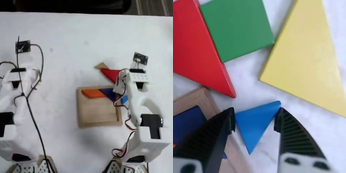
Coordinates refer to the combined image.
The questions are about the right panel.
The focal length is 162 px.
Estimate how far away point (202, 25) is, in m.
0.086
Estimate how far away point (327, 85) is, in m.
0.097
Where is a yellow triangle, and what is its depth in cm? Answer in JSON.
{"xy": [308, 61], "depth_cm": 9.2}
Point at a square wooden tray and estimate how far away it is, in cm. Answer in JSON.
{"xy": [199, 95], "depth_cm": 10.3}
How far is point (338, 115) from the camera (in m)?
0.113
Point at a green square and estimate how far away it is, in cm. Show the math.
Position in the image: (235, 29)
Opposite edges: (210, 34), (266, 13)
Size in the image = √((266 - 210)² + (34 - 13)²) = 60 px
Real size ≈ 3.2 cm
Depth = focal length × real size / size in the image = 162 × 3.2 / 60 = 8.6 cm
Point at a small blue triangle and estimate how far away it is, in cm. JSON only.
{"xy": [253, 126], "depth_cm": 10.6}
